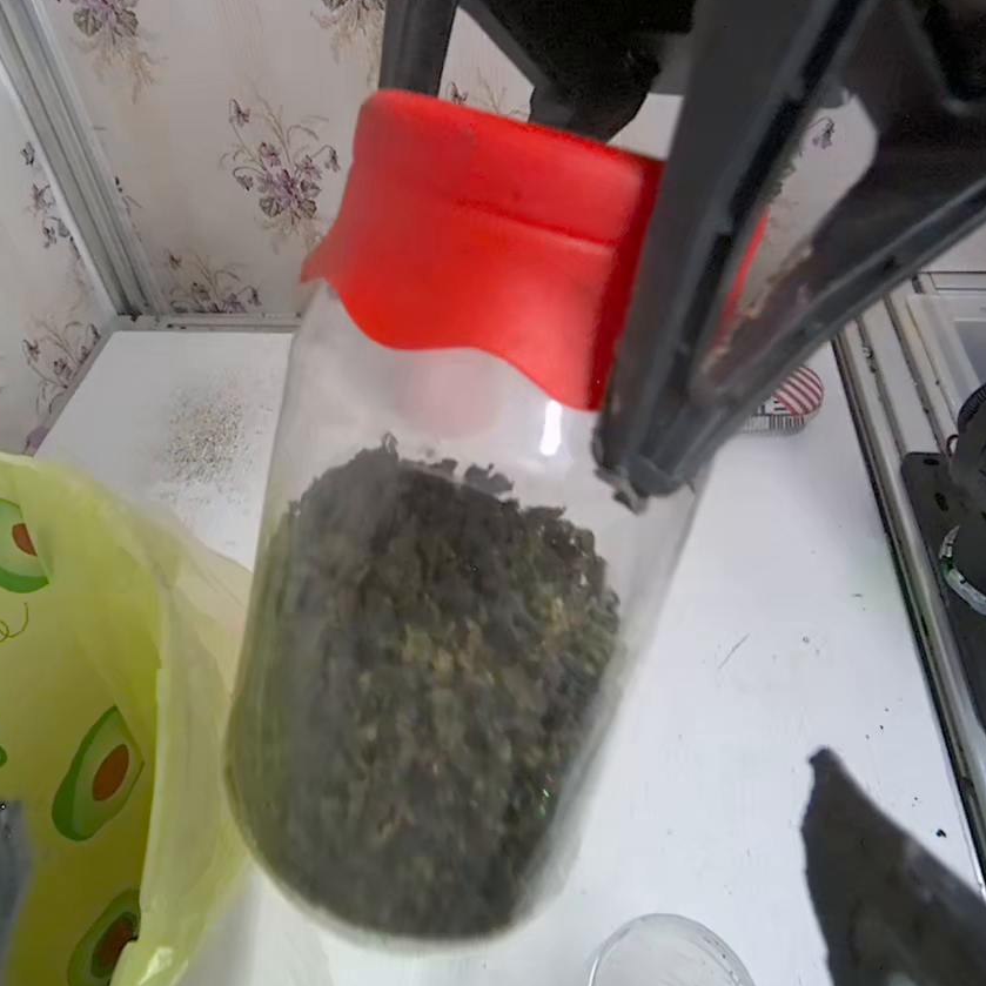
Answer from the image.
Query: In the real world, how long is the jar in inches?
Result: 4.6
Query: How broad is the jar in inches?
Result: 2.5
